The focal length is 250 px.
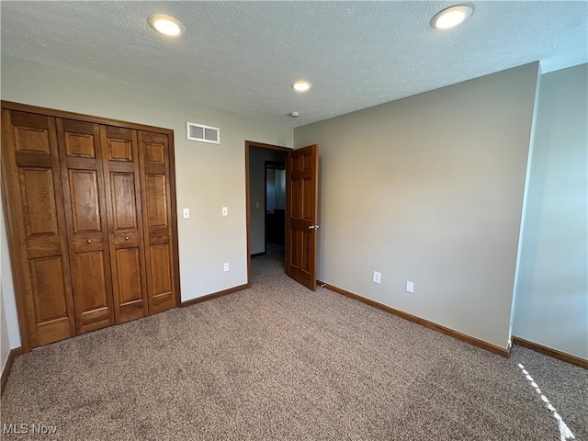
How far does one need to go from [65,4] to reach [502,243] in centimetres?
337

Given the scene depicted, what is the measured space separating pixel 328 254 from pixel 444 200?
1.65 m

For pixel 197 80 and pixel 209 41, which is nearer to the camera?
pixel 209 41

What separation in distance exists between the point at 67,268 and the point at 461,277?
3633mm

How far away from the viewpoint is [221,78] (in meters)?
2.18

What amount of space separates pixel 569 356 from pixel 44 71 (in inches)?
194

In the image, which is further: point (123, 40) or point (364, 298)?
point (364, 298)

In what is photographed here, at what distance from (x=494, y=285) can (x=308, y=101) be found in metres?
2.52

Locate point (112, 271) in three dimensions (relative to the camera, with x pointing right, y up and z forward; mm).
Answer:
(-1812, -509, 2494)

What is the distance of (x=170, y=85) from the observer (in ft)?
7.75

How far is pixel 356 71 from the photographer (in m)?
2.04

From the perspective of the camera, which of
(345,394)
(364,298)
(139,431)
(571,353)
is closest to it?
(139,431)

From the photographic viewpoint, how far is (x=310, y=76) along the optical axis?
2137mm

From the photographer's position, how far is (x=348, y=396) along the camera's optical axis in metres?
1.70

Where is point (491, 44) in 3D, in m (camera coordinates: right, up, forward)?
(1.31, 1.17, 1.66)

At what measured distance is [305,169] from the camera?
352cm

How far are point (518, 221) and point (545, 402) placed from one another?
127cm

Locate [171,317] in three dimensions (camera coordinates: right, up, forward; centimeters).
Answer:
(-134, -106, 272)

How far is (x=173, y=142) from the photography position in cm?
273

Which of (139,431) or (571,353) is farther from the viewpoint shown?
(571,353)

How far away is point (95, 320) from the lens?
2430mm

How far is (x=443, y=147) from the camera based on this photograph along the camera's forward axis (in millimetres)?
2391

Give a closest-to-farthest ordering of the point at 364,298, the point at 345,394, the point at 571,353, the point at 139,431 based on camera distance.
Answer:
the point at 139,431 < the point at 345,394 < the point at 571,353 < the point at 364,298
